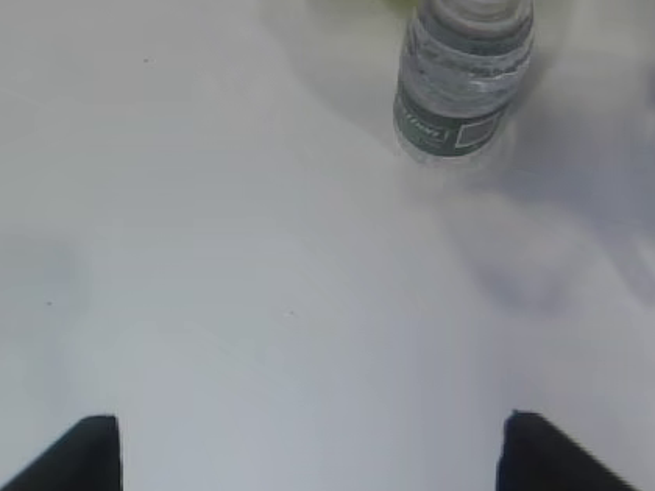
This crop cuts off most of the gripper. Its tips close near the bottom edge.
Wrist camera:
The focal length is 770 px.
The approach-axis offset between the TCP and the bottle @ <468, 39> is 239 millimetres.
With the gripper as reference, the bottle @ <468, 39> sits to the right.
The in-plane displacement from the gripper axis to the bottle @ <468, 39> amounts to 70 millimetres to the right and 46 millimetres up.
